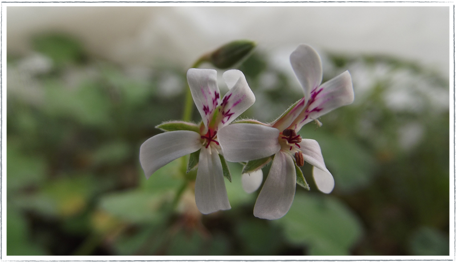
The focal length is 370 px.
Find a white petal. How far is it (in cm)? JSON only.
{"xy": [210, 184], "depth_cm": 6.0}
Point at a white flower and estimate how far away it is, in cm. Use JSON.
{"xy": [288, 138], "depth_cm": 6.1}
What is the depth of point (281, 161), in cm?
6.1
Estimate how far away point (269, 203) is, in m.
0.059
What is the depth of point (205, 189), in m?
0.060
